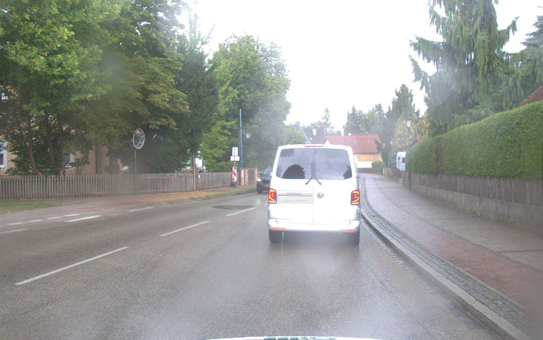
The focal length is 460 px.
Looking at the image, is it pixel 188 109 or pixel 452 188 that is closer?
pixel 452 188

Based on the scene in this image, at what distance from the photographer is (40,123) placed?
2263cm

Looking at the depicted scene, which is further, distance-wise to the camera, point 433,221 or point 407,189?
point 407,189

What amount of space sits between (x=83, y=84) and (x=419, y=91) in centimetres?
1488

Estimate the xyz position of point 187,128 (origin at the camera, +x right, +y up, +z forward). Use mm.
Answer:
(-4767, 1975, 24699)

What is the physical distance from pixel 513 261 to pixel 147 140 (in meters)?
19.4

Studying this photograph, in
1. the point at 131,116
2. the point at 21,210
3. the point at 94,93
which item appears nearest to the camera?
the point at 94,93

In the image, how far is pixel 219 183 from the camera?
104 ft

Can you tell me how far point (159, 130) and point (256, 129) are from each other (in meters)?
16.9

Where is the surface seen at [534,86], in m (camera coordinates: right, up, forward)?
(10.04, 2.99, 17.69)

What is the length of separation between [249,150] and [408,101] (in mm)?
23222

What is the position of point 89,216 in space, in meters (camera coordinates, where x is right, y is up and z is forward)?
(-5.70, -1.43, 13.98)

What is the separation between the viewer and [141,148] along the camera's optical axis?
22500mm

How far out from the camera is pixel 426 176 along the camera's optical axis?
21.9 metres

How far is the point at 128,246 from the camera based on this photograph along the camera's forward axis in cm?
891

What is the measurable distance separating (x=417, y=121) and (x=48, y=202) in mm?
46253

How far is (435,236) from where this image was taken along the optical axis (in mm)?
9465

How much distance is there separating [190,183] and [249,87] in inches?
759

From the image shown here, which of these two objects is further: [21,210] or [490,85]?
[490,85]

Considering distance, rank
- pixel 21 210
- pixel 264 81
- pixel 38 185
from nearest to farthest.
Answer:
pixel 21 210 < pixel 38 185 < pixel 264 81

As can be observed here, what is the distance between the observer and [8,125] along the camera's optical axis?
18.7 metres

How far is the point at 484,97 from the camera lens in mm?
17926

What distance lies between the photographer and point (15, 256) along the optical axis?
778 cm
